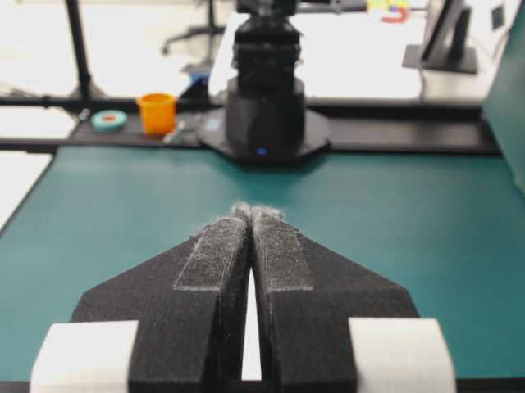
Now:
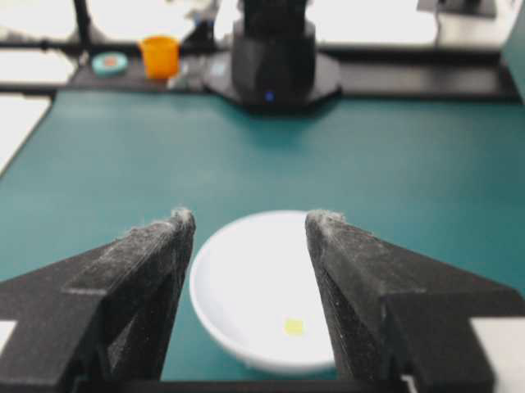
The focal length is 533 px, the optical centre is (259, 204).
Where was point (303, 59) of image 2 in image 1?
[293, 116]
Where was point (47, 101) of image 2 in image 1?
[48, 157]
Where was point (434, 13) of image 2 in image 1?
[418, 69]
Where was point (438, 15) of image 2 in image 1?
[422, 70]
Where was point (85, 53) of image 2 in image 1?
[85, 110]
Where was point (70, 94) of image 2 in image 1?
[70, 149]
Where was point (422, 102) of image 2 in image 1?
[407, 155]
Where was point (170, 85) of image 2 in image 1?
[166, 140]
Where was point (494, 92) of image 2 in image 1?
[474, 145]
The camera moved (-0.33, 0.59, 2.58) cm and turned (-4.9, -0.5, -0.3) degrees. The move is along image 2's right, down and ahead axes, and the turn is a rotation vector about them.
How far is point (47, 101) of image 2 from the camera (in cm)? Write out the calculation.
Same point in image 1: (48, 157)
Lens distortion: small
Corrected for the turn = (48, 157) rotated by (4.9, 0.5, 0.3) degrees = (51, 110)
Parallax in y = 110 − 101 = 9 px, too small to triangulate
Estimated depth ≈ 75.7 cm
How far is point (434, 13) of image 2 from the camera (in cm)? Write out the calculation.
Same point in image 1: (418, 69)
Lens distortion: small
Corrected for the turn = (418, 69) rotated by (4.9, 0.5, 0.3) degrees = (428, 20)
Parallax in y = 20 − 13 = 7 px, too small to triangulate
Estimated depth ≈ 110.4 cm
